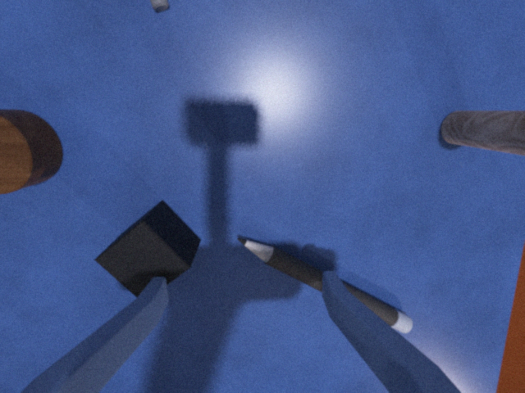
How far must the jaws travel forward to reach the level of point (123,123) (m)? The approach-axis offset between the TCP and point (123,123) is 0.041 m.
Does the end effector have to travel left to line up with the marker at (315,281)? no
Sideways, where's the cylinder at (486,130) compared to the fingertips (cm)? I need to move sideways to line up with the cylinder at (486,130), and the move is 12.6 cm to the right.
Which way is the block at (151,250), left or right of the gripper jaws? The block at (151,250) lies to the gripper's left.
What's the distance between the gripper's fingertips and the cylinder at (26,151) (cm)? The straight-line distance between the gripper tips and the cylinder at (26,151) is 13.9 cm.
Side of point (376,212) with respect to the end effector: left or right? With respect to the fingers, point (376,212) is located on the right.
